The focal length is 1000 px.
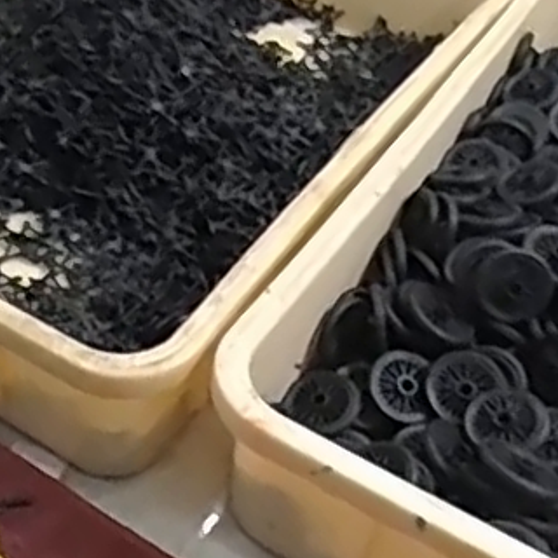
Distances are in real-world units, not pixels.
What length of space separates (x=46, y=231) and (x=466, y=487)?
28.3 cm

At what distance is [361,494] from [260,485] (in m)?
0.075

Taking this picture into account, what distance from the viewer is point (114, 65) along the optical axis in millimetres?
634

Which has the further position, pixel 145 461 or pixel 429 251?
pixel 429 251

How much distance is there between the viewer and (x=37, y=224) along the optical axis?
1.954ft

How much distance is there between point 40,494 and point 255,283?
142mm

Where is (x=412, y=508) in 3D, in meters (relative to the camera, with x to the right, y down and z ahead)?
(0.048, 0.085, 0.386)

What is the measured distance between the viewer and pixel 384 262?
0.562 m

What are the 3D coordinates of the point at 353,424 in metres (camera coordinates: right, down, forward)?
(0.035, 0.071, 0.500)

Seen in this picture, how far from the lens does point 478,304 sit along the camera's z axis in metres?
0.533

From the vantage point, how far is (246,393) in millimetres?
410

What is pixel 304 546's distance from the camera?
1.477 ft

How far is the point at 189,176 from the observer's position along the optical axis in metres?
0.599

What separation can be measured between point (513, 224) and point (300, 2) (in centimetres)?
36.6

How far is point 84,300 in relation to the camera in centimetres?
55.9

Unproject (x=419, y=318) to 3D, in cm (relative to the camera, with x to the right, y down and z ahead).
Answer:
(7.0, 1.9, 52.3)

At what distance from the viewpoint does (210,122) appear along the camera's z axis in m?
0.616

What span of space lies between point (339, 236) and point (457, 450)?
0.376ft

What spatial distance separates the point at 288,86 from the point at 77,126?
5.68 inches
